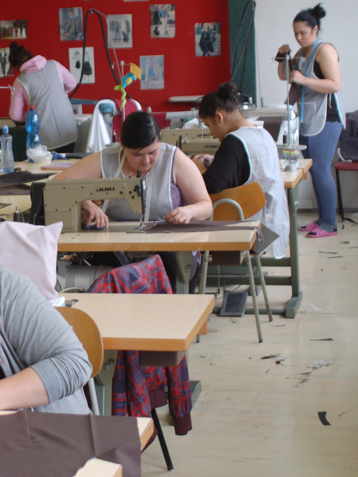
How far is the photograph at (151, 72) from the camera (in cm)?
1093.3
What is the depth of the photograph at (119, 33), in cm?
1076.2
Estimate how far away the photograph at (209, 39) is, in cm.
1076.2
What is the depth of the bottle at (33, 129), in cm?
805.5
